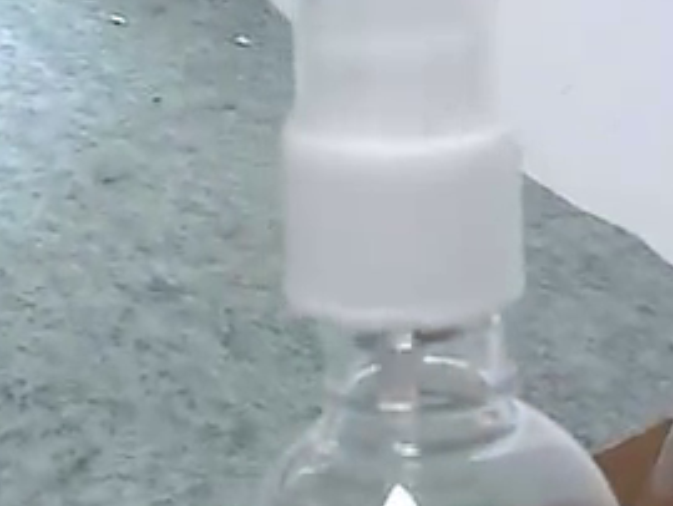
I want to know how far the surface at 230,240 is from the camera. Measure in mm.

470

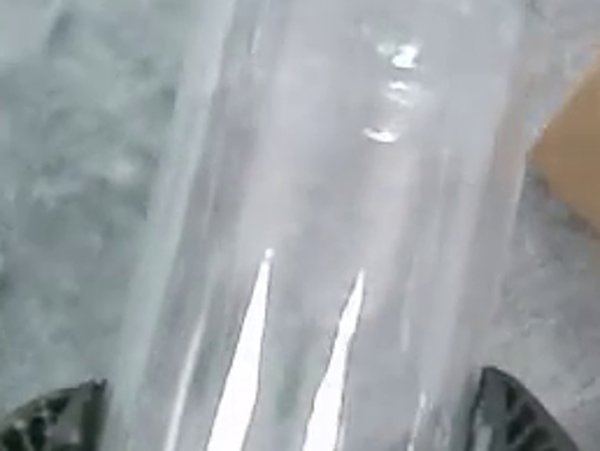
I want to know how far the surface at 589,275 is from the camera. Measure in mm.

201

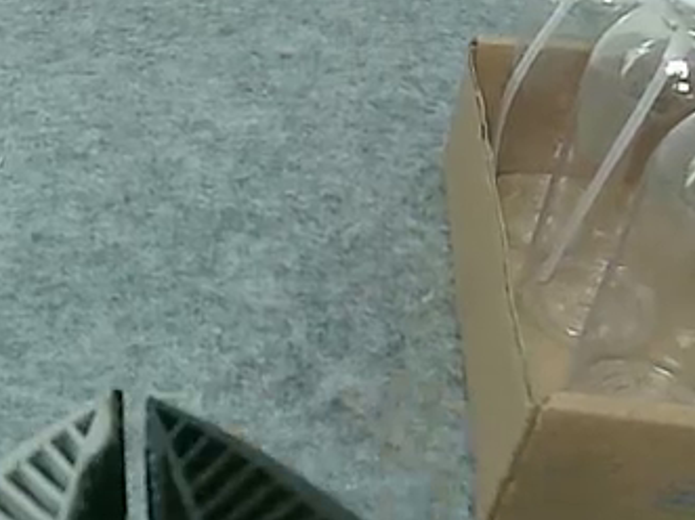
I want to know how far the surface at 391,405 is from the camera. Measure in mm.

284

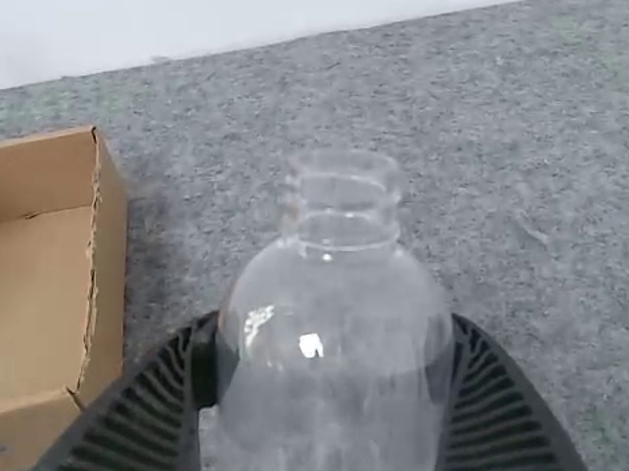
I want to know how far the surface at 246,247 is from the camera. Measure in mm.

331

